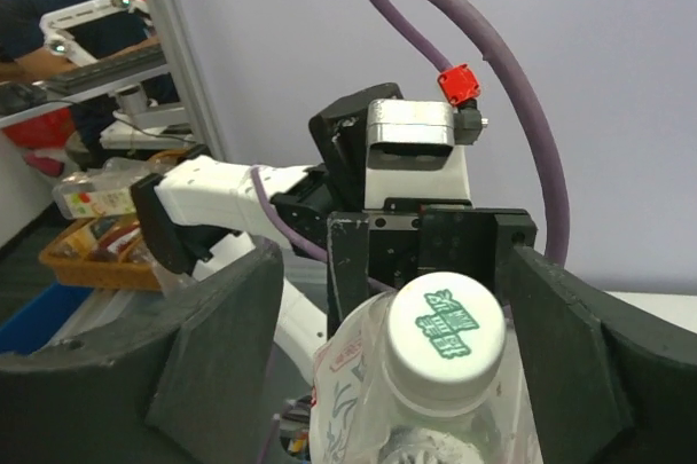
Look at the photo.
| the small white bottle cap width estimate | 0.027 meters |
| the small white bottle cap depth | 0.117 meters |
